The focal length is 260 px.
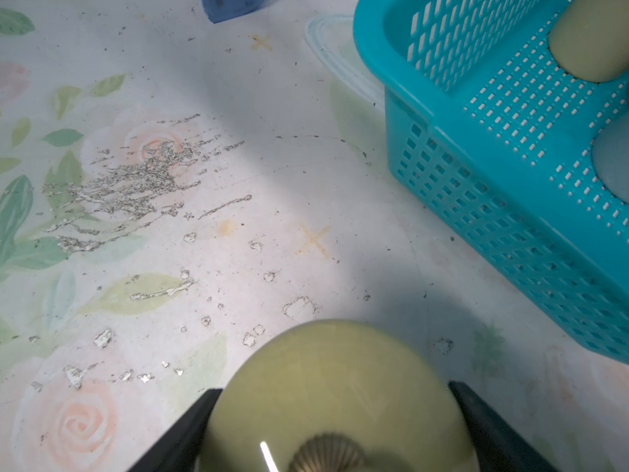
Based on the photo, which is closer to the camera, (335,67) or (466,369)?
(466,369)

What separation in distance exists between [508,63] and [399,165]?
7.08 inches

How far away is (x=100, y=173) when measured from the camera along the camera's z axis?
0.688ft

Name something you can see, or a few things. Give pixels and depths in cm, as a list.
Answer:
- floral tabletop (151, 183): 20.8 cm
- teal basket (519, 229): 13.4 cm

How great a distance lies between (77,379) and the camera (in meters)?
0.169

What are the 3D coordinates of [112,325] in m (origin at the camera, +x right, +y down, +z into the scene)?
(-0.131, 0.055, 0.178)

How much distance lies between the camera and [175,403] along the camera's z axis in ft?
0.540

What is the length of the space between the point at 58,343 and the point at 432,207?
0.873 ft

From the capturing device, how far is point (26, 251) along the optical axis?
0.629ft

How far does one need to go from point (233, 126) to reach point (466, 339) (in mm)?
234

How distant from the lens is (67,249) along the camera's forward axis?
0.631 feet

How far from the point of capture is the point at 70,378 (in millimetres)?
169

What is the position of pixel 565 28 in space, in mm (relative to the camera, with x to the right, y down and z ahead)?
(230, -177, 235)

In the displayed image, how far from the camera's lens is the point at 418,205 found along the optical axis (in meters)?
0.207

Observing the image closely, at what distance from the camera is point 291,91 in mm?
237

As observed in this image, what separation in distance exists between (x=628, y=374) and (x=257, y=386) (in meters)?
0.261

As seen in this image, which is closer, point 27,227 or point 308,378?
point 308,378

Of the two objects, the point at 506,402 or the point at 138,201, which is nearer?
the point at 506,402
